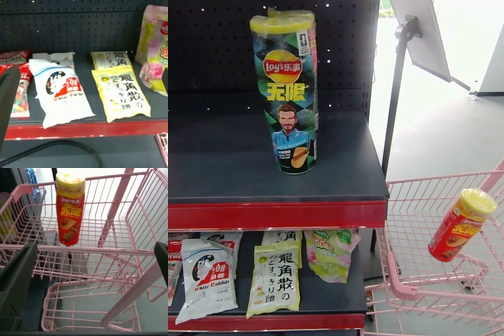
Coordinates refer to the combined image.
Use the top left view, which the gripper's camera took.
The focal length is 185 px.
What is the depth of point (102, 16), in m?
0.561
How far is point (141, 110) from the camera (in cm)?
47.0
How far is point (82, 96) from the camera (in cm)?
47.9
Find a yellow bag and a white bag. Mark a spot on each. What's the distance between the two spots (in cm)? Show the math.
Yellow bag: pixel (120, 91), depth ≈ 50.7 cm
White bag: pixel (62, 89), depth ≈ 47.8 cm
Offset in the image plane ≈ 15.8 cm
Depth offset = 50.7 − 47.8 = 2.9 cm
Distance = √(offset in the image plane² + depth offset²) = √(15.8² + 2.9²) = 16.1 cm
